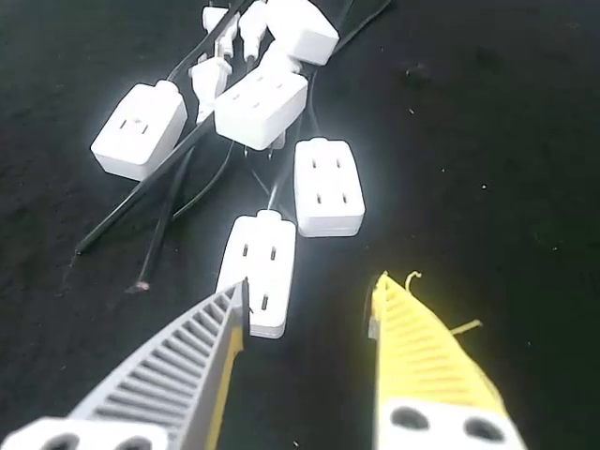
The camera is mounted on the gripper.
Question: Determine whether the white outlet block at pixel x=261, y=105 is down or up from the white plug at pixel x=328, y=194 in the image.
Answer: up

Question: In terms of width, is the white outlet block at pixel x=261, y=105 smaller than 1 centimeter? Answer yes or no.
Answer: no

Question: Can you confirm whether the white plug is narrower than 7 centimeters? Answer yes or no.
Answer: yes

